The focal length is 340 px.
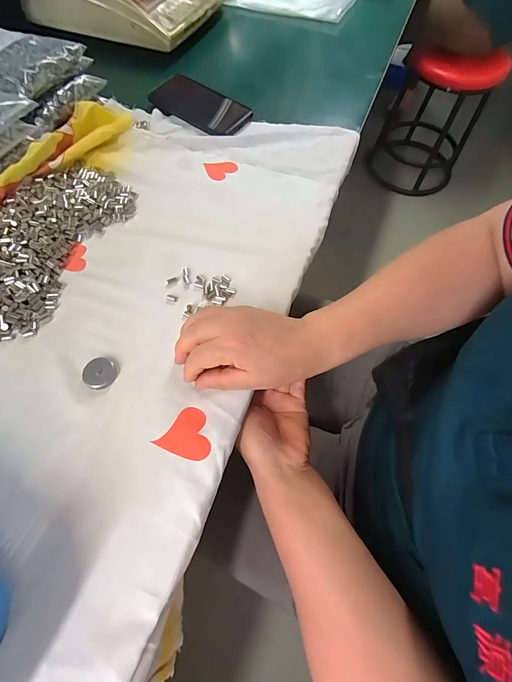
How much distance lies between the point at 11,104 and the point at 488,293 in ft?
1.767

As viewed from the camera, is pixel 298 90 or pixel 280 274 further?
pixel 298 90

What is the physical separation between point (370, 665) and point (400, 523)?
11.1 centimetres

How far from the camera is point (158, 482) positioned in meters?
0.285

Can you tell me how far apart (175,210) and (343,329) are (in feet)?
0.866

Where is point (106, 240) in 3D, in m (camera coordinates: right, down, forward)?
(-0.181, -0.121, 0.392)

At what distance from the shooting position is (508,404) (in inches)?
8.49

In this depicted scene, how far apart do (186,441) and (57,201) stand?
0.328 m

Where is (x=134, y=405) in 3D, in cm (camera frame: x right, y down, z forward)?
(-11.2, 5.8, 31.1)

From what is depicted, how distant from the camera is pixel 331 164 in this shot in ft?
1.530

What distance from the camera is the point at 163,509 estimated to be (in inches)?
10.90

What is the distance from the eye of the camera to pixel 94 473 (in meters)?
0.281

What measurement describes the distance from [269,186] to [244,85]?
528 millimetres

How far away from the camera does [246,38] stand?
717mm

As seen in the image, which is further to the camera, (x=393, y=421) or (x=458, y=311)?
(x=393, y=421)

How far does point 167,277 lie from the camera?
37.0cm

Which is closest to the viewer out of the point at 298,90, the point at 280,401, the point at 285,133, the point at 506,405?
the point at 506,405

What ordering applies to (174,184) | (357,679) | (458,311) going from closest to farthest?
(357,679) < (458,311) < (174,184)

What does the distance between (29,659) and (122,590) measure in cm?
6.3

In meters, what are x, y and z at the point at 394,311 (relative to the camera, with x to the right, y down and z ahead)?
(0.118, -0.027, 0.304)

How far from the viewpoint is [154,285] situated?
0.367 metres

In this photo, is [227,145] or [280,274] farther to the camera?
[227,145]

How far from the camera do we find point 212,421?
0.307m
